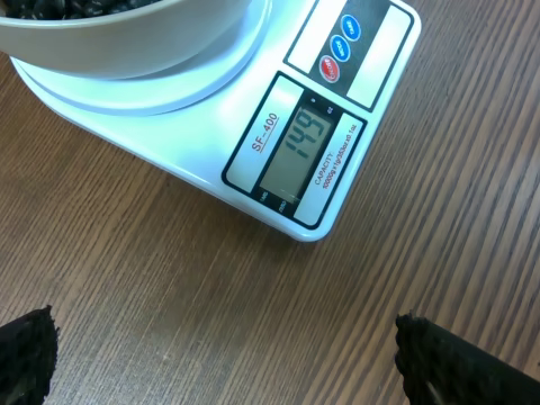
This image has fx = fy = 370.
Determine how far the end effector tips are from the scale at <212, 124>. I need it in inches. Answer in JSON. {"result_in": 4.6}
